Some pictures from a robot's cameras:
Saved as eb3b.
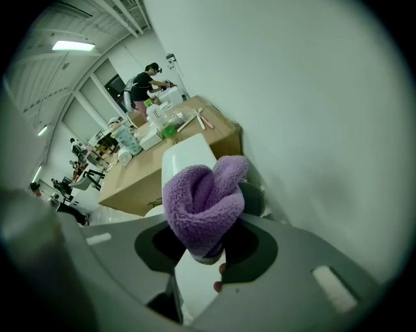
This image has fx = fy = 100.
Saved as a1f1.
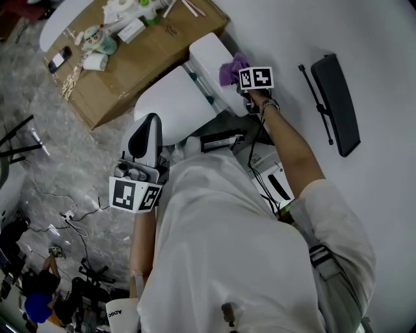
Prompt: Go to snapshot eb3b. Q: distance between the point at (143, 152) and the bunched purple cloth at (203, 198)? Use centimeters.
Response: about 52.4 centimeters

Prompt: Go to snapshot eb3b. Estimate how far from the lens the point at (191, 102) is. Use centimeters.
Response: about 61.8 centimeters

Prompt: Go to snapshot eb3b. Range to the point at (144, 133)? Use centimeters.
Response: about 48.1 centimeters

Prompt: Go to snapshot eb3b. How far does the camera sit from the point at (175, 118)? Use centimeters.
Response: about 45.4 centimeters

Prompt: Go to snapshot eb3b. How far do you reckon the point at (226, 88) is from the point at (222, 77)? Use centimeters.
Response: about 3.7 centimeters

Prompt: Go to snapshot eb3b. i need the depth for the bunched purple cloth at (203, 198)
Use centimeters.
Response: about 8.0 centimeters

